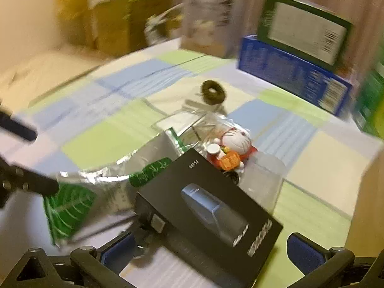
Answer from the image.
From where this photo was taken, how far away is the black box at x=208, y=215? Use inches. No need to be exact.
8in, roughly.
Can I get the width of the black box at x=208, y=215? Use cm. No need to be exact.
Around 8cm across.
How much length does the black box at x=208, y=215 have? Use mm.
Roughly 117mm.
